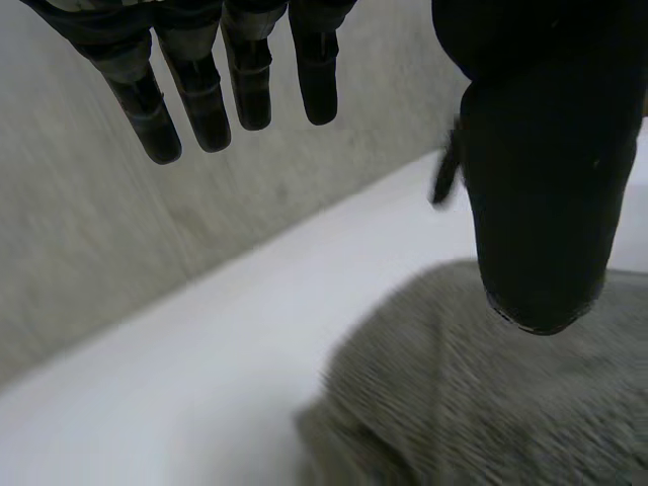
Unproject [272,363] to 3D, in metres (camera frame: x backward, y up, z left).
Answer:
(-0.397, -0.118, 0.052)

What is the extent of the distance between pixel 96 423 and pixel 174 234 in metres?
0.328

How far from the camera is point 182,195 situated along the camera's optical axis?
2.156 ft

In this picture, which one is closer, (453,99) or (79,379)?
(79,379)

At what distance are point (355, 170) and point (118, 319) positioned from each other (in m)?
0.534

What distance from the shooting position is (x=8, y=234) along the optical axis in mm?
531

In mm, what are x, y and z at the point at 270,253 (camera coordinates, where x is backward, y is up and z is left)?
(-680, -12, 92)

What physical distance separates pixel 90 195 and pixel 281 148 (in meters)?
0.334

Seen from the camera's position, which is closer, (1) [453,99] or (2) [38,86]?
(2) [38,86]

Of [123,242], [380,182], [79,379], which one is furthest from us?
[380,182]

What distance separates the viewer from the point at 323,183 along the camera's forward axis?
812mm

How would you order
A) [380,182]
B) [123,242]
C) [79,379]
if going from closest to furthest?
1. [79,379]
2. [123,242]
3. [380,182]

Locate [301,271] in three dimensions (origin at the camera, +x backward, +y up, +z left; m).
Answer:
(-0.570, -0.036, 0.034)

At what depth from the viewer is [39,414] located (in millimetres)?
444

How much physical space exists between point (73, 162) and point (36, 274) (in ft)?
0.547

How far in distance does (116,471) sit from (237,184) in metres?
0.482

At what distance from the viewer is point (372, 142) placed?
876mm

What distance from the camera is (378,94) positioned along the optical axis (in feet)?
2.872

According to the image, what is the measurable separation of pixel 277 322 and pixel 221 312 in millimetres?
110

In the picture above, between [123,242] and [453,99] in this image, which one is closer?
[123,242]

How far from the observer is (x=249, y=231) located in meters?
0.729

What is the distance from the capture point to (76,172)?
0.569 m

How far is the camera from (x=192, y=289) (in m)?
0.651
